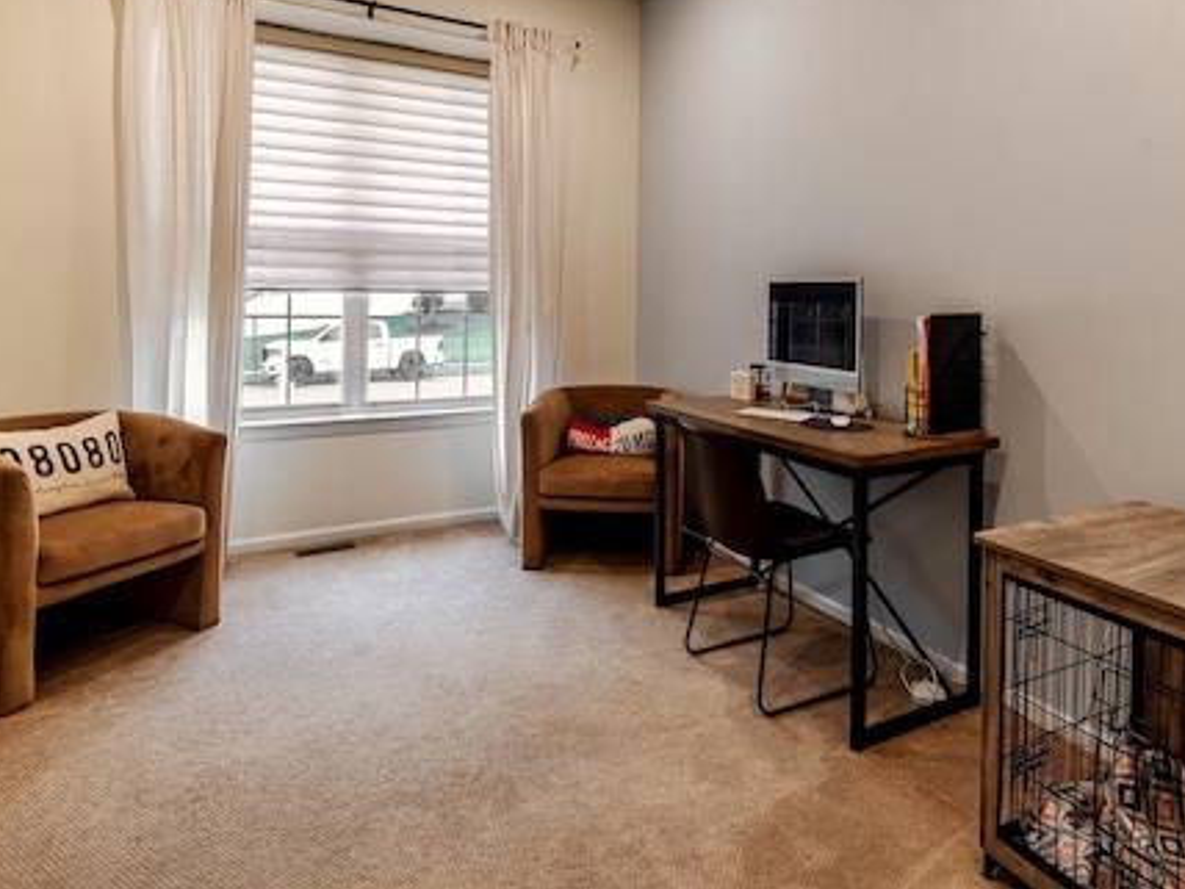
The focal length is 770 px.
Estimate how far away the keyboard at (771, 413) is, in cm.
280.1
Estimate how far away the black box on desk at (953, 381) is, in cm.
233.6
